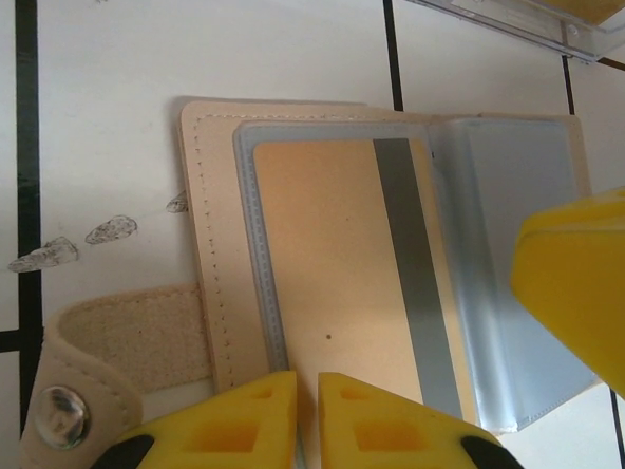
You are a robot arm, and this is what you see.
- How far apart, point to point, are the card holder near <210, 248> and the point at <153, 7>? (in centimetres)
- ~6.0 centimetres.
- I want to know how far the metal snap near <67, 416> is from the point at <211, 251>. (in centimetres)
- ~4.2 centimetres.
- What's nearer the camera in this picture, the metal snap near <67, 416> or the point at <109, 217>?
- The metal snap near <67, 416>.
- Is the point at <546, 409> set back farther from the camera than the card holder near <210, 248>?
- Yep.
- Tell me the distance between the point at <51, 314> and the point at <397, 127>. (in centimetres)
- ~10.3 centimetres.
- The point at <342, 161>: how much farther than the point at <51, 314>? (in centimetres)
- ~3.4 centimetres.
